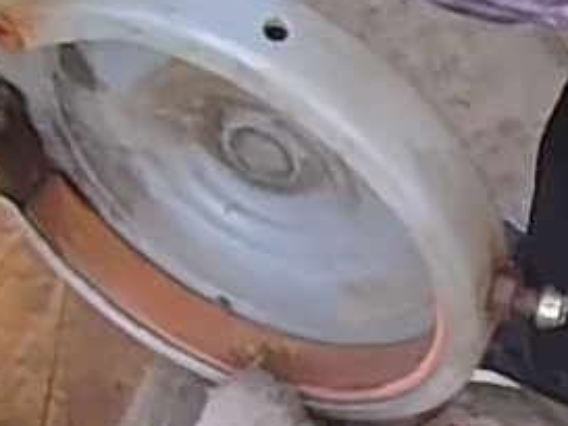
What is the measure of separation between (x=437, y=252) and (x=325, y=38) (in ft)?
0.130

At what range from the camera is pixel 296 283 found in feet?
0.886

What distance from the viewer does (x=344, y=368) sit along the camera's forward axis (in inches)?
10.53

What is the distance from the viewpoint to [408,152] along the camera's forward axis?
0.650 ft

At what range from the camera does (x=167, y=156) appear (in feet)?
0.864

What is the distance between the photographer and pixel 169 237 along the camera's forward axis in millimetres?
280

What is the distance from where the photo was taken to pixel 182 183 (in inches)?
10.55

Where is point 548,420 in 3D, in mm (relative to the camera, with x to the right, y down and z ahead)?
(157, 124, 758)

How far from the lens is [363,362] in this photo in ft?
0.869

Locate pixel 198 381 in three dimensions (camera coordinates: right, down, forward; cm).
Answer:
(-1.9, 3.8, 28.2)

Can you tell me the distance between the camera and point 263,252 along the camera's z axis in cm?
27.0

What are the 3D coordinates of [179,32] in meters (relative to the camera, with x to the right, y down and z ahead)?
(-0.016, -0.028, 0.197)

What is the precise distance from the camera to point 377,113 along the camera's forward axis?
0.648 ft
